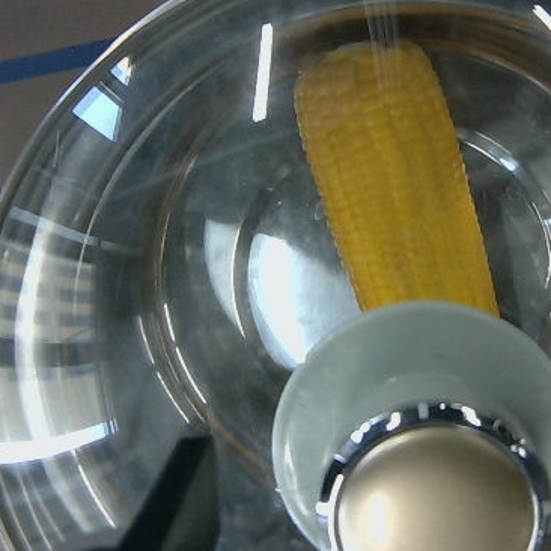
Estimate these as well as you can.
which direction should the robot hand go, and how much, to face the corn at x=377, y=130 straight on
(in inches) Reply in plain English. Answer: Move 0.4in left and 2.8in up.
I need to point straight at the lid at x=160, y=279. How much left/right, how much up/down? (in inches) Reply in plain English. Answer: 3.4in left and 0.7in up, then it's aligned.
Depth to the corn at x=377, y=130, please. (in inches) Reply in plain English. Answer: About 8.8in.
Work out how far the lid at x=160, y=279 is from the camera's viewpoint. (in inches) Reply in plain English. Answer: Looks like 9.7in.
